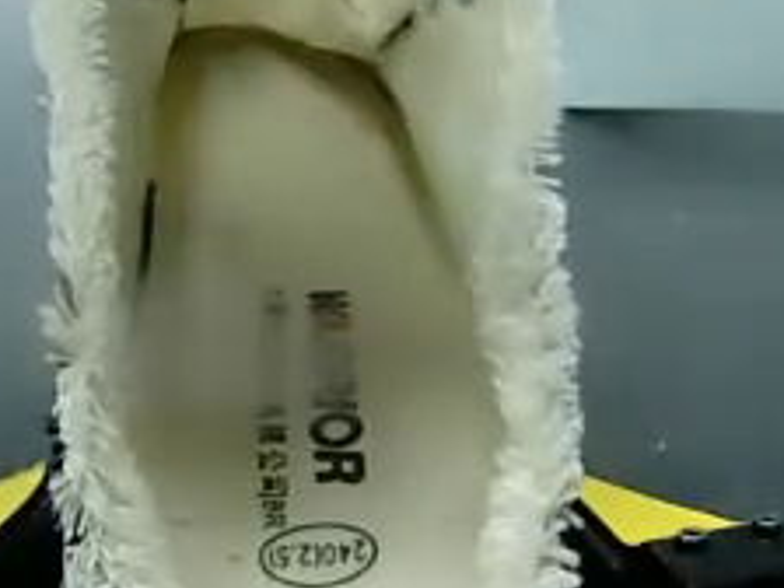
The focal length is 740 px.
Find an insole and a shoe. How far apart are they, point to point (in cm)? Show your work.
Insole: pixel (309, 393), depth ≈ 13.1 cm
Shoe: pixel (316, 320), depth ≈ 14.5 cm
Offset across the image ≈ 1.2 cm
Depth offset = 14.5 − 13.1 = 1.4 cm
Straight-line distance = √(offset across the image² + depth offset²) = √(1.2² + 1.4²) = 1.8 cm
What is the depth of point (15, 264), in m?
0.20
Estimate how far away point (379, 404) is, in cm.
12.8
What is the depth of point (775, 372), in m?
0.17
